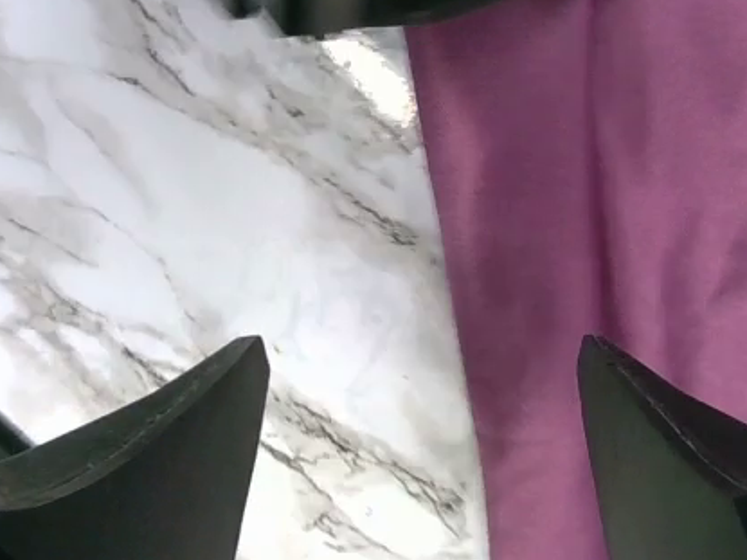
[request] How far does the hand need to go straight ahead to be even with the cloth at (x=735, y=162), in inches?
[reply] Around 2.1 in
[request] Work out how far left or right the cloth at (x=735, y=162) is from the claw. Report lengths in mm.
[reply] 79 mm to the right
